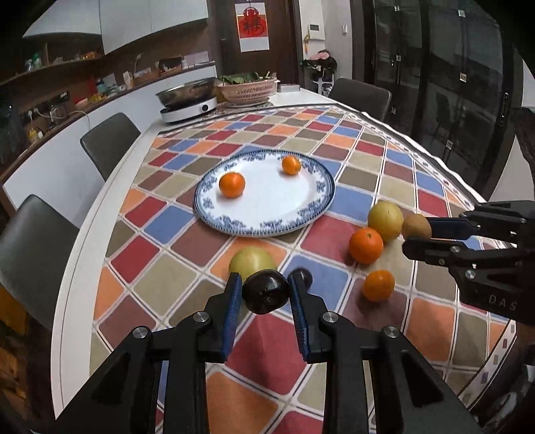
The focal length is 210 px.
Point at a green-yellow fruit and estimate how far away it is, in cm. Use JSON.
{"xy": [251, 259], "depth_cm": 18.6}
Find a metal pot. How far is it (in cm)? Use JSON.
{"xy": [186, 94], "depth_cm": 62.0}
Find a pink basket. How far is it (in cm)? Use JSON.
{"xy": [244, 94], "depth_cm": 66.2}
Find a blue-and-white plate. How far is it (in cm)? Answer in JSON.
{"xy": [277, 202], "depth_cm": 29.3}
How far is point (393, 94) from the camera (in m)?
1.23
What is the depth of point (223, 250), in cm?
24.8
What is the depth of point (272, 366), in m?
0.15
